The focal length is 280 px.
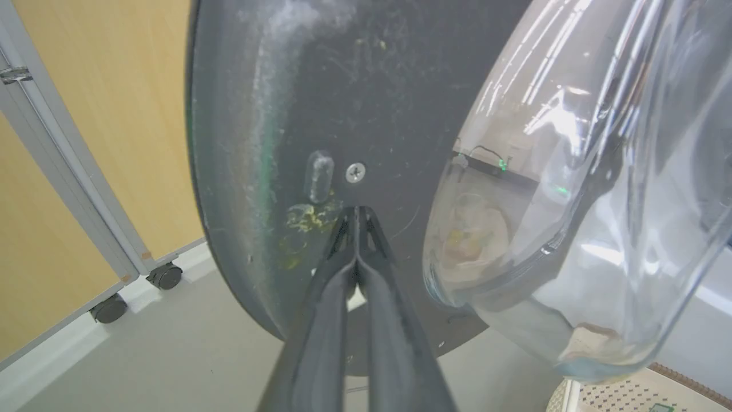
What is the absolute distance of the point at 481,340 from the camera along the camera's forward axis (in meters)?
0.576

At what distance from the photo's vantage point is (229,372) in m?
0.539

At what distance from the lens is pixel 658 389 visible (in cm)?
37.5

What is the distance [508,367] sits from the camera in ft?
1.727

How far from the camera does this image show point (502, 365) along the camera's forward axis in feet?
1.740

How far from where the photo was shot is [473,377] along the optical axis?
20.32 inches

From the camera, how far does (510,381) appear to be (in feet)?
1.658

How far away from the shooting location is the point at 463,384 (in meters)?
0.507

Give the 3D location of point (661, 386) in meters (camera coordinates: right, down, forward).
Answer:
(0.441, 0.279, 0.371)

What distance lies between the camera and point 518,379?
0.508m

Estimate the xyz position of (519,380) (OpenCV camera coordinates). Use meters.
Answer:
(0.296, 0.344, 0.506)

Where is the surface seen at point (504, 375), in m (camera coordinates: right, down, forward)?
(0.271, 0.339, 0.515)
